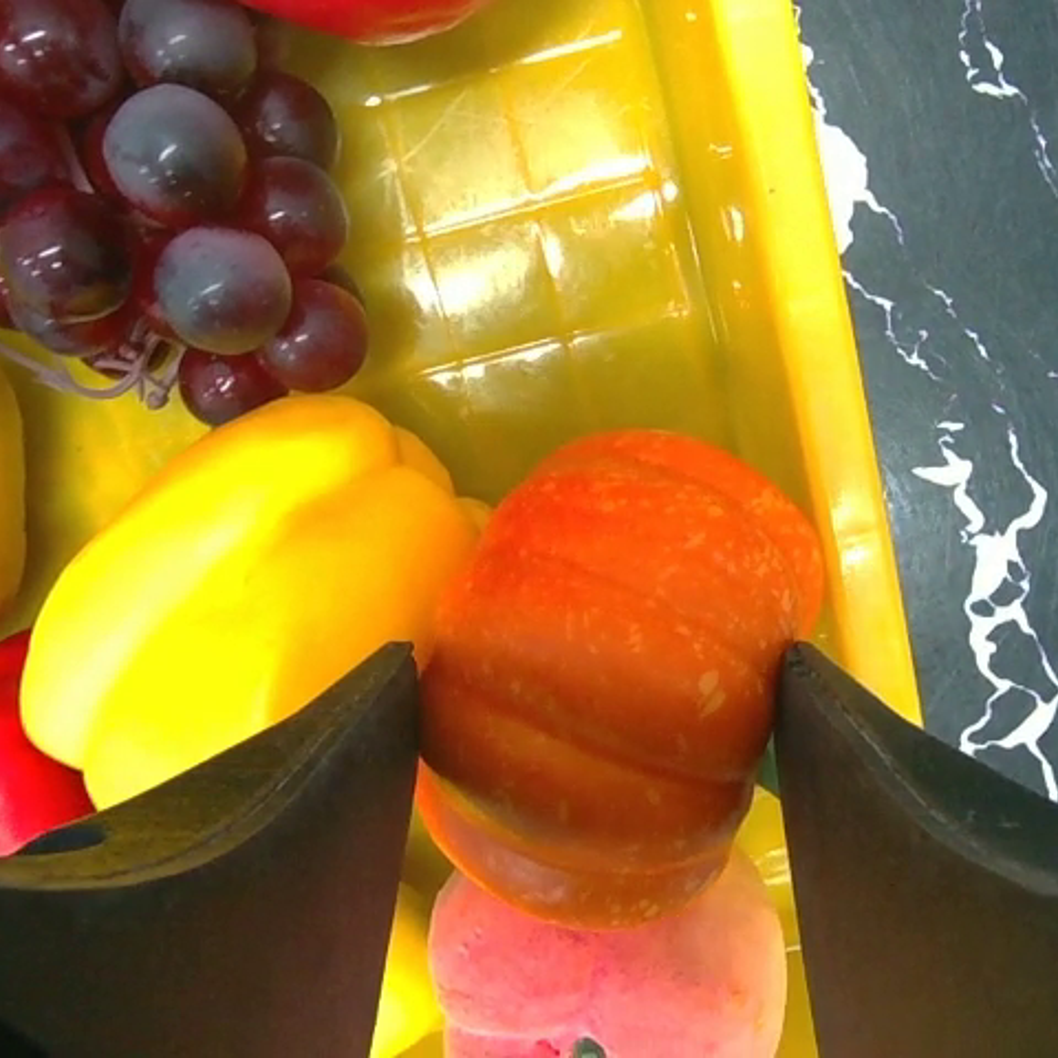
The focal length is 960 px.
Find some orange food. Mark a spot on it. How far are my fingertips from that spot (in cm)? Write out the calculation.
Where the fingertips would meet: at (597, 661), depth: about 14.9 cm
Orange food: at (631, 605), depth: about 12.9 cm
Forward = object depth - fingertip depth = 12.9 - 14.9 = -2.0 cm
Right of the fingertips: about 0.5 cm
Down from the fingertips: about -1.0 cm
Distance = sqrt(forward^2 + right^2 + down^2) = sqrt((-2.0)^2 + 0.5^2 + (-1.0)^2) = 2.3 cm
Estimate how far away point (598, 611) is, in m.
0.129
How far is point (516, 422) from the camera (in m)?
0.213
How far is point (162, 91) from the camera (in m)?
0.142
